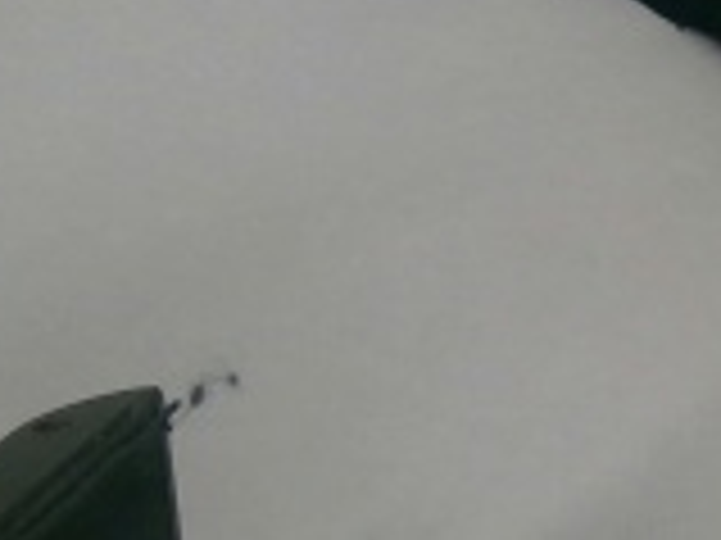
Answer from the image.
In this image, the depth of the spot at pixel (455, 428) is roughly 143 millimetres.
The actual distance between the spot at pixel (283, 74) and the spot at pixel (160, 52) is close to 23 millimetres.
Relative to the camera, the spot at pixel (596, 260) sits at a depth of 167 millimetres.
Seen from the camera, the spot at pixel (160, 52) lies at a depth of 195 millimetres.
